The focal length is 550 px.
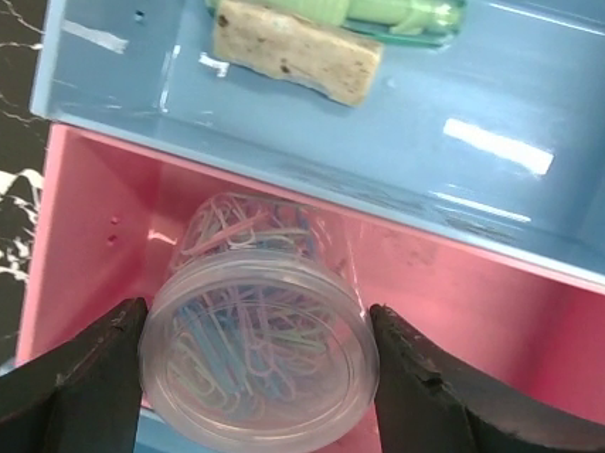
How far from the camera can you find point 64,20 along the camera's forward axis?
13.3 cm

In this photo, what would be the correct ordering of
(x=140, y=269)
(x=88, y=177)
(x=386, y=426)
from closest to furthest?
(x=386, y=426)
(x=88, y=177)
(x=140, y=269)

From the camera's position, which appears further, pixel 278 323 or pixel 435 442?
pixel 278 323

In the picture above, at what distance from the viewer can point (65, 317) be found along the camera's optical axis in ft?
0.552

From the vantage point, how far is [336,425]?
0.451 feet

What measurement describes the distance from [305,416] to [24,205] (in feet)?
0.533

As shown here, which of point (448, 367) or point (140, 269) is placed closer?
point (448, 367)

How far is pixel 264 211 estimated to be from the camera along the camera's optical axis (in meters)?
0.149

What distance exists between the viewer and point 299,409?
0.135 metres

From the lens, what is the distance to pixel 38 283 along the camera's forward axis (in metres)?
0.149

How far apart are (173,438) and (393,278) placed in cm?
12.2

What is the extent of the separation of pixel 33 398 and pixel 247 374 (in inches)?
2.38

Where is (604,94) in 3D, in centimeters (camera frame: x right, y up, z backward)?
(9.9, 4.3, -18.8)

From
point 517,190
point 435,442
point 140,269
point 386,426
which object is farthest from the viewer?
point 140,269

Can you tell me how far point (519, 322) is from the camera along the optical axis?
207mm

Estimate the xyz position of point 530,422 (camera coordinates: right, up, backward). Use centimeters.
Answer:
(2.9, -2.5, -7.0)

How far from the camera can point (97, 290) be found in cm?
18.4

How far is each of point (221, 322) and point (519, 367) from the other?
0.134m

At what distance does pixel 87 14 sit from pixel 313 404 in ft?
0.378

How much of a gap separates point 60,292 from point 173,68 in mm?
92

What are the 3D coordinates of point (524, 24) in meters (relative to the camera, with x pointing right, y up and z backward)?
(0.073, 0.066, -0.186)

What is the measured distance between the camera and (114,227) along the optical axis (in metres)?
0.185
